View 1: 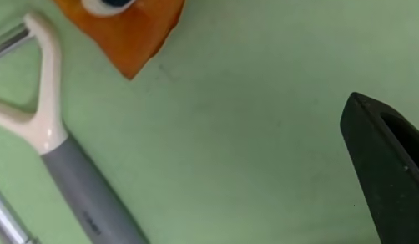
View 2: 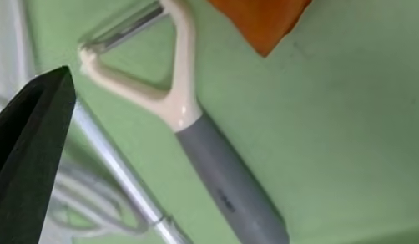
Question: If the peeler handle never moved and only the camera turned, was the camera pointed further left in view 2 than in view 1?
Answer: yes

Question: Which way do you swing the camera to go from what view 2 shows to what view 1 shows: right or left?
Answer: right

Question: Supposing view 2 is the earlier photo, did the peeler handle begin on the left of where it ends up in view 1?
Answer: no

